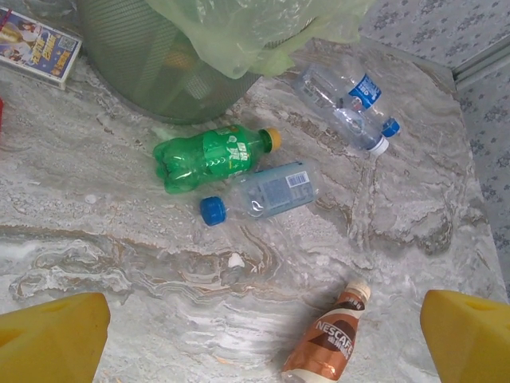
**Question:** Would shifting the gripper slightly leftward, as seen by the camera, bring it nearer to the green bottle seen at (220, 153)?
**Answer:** yes

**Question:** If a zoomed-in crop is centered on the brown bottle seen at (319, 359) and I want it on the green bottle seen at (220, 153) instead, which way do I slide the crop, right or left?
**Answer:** left

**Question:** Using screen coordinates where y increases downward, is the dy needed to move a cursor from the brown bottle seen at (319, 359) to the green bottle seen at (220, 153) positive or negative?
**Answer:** negative

